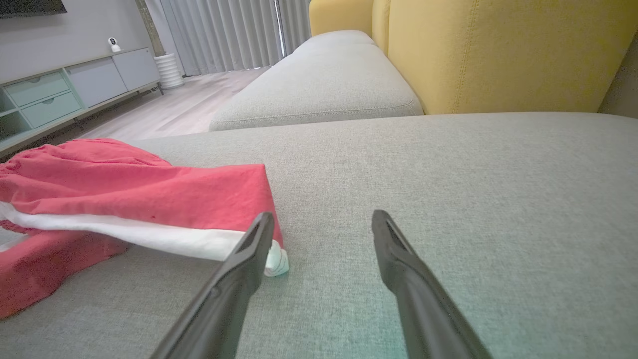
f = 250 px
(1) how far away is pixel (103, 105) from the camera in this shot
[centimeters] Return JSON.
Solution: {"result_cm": 229.0}
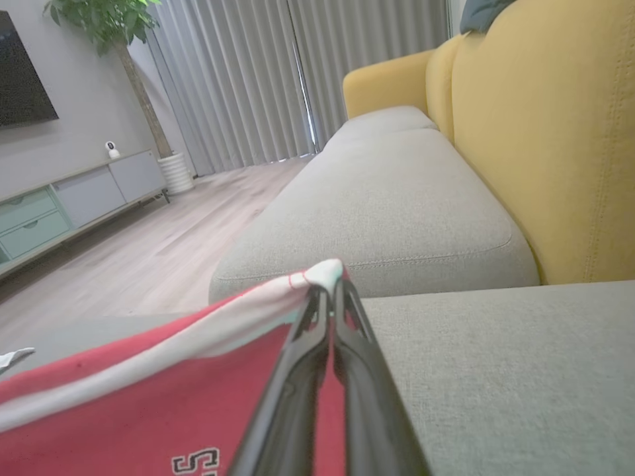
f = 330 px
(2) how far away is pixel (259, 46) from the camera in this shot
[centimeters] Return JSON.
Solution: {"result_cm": 340.1}
